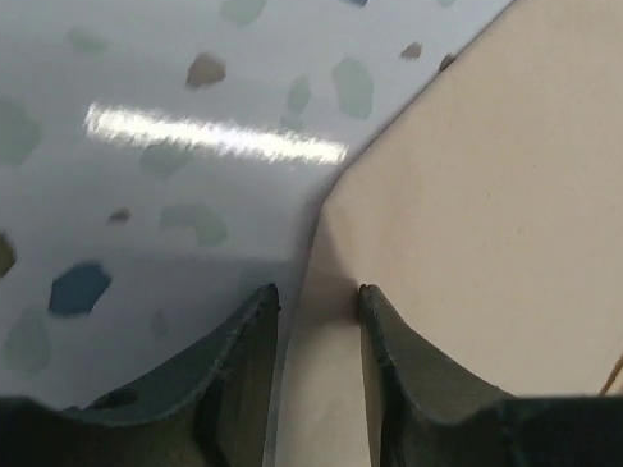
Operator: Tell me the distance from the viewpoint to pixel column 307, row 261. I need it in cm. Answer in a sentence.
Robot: Judging by eye, pixel column 307, row 261 is 15.9 cm from the camera.
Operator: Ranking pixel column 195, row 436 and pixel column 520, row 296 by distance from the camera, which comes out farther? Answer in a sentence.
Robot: Of pixel column 195, row 436 and pixel column 520, row 296, the camera is farther from pixel column 520, row 296.
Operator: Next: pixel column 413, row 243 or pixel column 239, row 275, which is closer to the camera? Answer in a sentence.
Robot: In this photo, of pixel column 413, row 243 and pixel column 239, row 275, the one closer to the camera is pixel column 239, row 275.
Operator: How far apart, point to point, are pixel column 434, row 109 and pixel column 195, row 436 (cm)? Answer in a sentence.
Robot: The Euclidean distance from pixel column 434, row 109 to pixel column 195, row 436 measures 13.6 cm.
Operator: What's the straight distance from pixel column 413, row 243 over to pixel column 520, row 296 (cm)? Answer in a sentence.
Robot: Measured point to point, pixel column 413, row 243 and pixel column 520, row 296 are 6.8 cm apart.
